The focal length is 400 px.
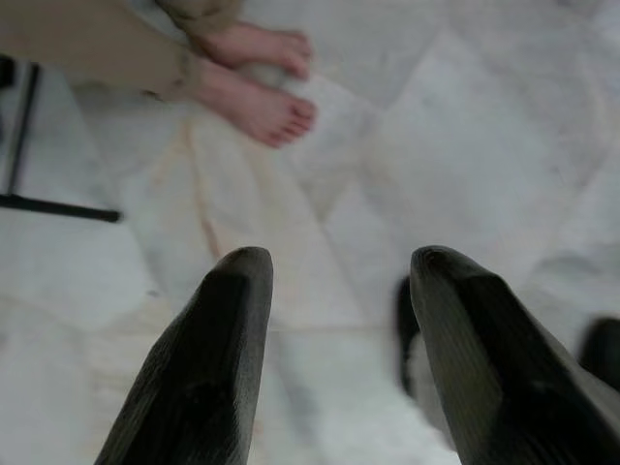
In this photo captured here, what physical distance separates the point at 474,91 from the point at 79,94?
80.2cm

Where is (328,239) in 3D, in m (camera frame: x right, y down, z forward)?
(0.028, 0.016, 0.673)

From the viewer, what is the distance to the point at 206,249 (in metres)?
0.714

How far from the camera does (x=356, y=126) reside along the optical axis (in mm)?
688

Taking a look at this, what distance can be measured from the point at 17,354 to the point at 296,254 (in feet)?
2.176

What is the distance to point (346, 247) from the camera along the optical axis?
66.8 cm

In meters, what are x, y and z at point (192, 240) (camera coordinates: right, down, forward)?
(-0.222, 0.019, 0.725)

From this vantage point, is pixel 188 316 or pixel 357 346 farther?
pixel 357 346

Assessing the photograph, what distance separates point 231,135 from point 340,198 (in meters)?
0.233

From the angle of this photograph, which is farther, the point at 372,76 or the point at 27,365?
the point at 27,365

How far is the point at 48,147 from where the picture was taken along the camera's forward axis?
33.57 inches

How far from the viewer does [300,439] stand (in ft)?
2.154

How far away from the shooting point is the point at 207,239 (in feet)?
2.344

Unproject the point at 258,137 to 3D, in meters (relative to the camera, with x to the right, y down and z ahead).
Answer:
(-0.096, -0.165, 0.691)

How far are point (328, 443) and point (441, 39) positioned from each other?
714 mm

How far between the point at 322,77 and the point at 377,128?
0.139m

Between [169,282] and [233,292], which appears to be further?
[169,282]

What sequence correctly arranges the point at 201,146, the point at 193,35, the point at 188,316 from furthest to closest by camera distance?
the point at 201,146 → the point at 193,35 → the point at 188,316

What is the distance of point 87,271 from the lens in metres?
0.812

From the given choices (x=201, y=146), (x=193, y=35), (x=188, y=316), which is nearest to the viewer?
(x=188, y=316)

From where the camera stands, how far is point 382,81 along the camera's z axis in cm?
68.8

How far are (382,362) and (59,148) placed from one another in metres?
0.799

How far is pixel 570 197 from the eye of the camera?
0.629 metres
